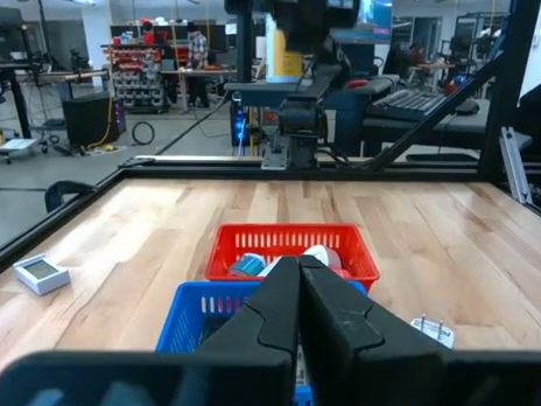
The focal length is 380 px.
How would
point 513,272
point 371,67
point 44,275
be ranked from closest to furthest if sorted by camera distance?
point 44,275
point 513,272
point 371,67

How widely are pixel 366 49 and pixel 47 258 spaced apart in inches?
46.38

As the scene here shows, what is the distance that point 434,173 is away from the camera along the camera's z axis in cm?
74.2

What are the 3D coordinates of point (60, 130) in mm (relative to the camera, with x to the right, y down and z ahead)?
(-2505, -867, 4421)

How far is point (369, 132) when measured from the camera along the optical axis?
3.380ft

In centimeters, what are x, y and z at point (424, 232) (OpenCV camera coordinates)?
(21.7, 4.2, 53.4)

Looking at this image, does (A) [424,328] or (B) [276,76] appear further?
(B) [276,76]

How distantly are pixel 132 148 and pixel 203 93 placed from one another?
1.518m

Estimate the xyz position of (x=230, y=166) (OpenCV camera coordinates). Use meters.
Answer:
(-0.086, -0.078, 0.805)

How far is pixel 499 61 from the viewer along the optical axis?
0.658 metres

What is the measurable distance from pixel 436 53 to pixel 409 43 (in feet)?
1.129

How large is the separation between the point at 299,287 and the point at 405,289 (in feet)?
1.178

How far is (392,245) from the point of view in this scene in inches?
19.69

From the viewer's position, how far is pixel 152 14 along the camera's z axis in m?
4.645

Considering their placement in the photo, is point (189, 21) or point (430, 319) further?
point (189, 21)

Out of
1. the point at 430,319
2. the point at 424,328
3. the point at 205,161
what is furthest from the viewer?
the point at 205,161

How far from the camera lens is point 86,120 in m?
4.071

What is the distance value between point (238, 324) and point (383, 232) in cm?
49.7

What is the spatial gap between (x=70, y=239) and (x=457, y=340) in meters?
0.479

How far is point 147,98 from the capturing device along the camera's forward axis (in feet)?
15.827

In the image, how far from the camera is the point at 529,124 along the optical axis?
133.5 centimetres

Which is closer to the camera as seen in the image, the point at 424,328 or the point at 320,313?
the point at 320,313

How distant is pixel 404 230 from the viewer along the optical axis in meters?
0.542
